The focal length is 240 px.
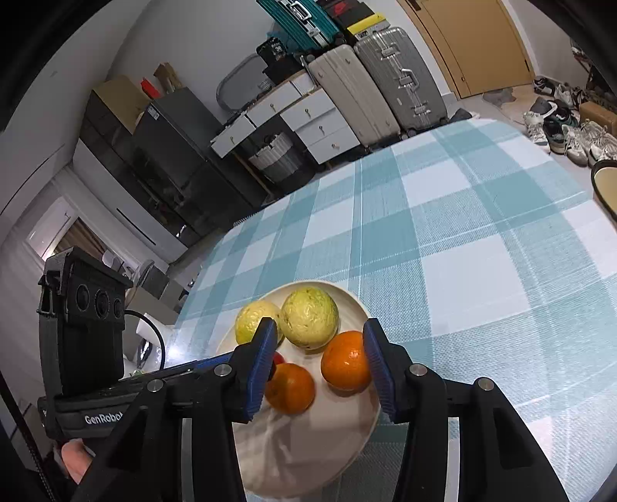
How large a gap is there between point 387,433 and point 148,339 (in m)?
0.709

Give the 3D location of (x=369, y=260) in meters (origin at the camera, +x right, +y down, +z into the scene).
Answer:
(0.049, -0.007, 0.234)

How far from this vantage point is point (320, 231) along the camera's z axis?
12.62 inches

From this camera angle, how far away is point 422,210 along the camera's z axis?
23.1 centimetres

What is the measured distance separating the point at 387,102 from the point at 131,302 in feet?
6.225

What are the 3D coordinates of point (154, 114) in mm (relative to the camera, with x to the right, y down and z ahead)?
(-1341, -1240, 1264)

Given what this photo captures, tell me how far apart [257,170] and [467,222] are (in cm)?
193.8

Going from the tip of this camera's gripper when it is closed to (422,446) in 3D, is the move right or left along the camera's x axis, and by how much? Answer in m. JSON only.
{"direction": "right", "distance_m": 0.025}

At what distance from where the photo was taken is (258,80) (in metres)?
1.427

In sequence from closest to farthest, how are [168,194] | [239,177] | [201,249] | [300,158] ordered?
[300,158], [239,177], [168,194], [201,249]

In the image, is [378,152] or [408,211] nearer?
[408,211]

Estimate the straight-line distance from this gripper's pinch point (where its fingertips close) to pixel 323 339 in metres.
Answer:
0.046

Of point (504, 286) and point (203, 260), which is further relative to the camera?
point (203, 260)

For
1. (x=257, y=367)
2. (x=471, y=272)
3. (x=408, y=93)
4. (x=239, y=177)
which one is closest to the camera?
(x=257, y=367)

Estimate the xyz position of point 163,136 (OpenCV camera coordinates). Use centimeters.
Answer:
(-131.2, -109.8, 144.1)

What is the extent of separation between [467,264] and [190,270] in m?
2.658

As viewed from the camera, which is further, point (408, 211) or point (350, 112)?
point (350, 112)

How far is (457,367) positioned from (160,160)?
94.62 inches

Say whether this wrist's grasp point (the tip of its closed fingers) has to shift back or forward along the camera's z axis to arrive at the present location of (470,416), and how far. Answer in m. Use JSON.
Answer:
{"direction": "back", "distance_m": 0.073}

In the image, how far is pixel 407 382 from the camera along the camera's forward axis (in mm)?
72

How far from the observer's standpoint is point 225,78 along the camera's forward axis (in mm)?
1408

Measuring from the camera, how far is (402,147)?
0.341 metres

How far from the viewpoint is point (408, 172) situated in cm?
28.8

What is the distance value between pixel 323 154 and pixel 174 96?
1.474 meters

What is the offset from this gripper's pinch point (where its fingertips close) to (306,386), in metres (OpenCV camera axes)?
(-0.011, 0.049, 0.026)

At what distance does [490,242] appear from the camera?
160mm

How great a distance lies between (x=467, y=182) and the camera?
0.700ft
